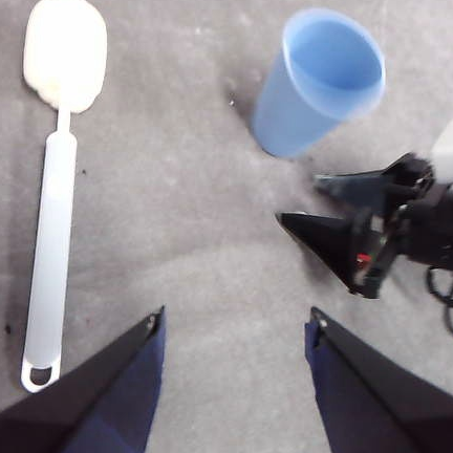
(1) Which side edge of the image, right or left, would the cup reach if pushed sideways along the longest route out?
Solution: left
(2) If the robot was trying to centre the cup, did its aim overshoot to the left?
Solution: yes
